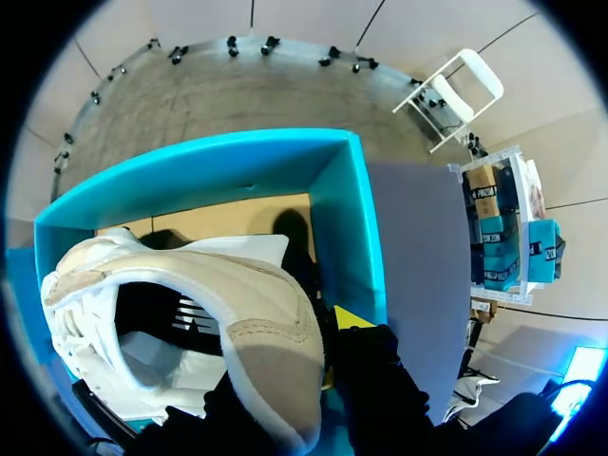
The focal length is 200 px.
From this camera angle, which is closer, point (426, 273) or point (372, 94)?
point (426, 273)

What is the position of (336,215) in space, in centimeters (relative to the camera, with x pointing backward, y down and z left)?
(-15.8, -1.5, -1.5)

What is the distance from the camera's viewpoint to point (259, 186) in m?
0.188

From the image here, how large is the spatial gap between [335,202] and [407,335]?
0.860 ft

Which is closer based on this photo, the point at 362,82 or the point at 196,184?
the point at 196,184

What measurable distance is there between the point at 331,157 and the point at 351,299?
111 millimetres

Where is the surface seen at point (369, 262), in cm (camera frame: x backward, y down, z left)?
(-11.5, 1.7, -3.0)

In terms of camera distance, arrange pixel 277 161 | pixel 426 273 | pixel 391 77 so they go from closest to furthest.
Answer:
pixel 277 161
pixel 426 273
pixel 391 77

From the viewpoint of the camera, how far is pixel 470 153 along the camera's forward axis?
1.532m

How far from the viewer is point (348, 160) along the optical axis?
12.0 cm

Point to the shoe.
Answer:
(190,303)

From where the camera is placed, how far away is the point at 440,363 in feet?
0.965

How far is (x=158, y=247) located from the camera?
19.7 centimetres

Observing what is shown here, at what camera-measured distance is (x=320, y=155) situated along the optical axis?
0.450 feet

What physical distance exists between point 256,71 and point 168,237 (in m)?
1.431

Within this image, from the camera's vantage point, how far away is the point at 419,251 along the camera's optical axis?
28.8cm

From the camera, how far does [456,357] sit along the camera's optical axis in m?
0.308

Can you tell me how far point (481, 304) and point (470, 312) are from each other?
0.201 metres
